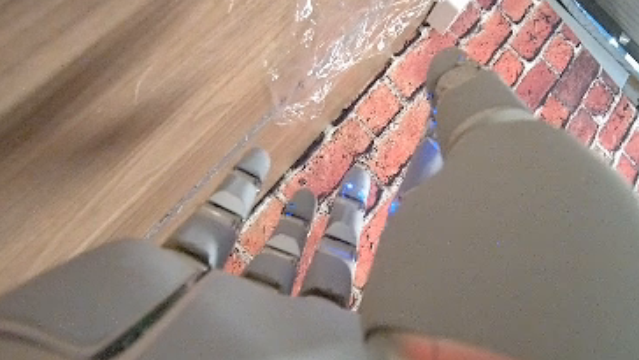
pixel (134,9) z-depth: 6 inches
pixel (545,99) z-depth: 31 inches
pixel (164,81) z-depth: 8 inches
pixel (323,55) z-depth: 15 inches
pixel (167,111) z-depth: 9 inches
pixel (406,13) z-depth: 22 inches
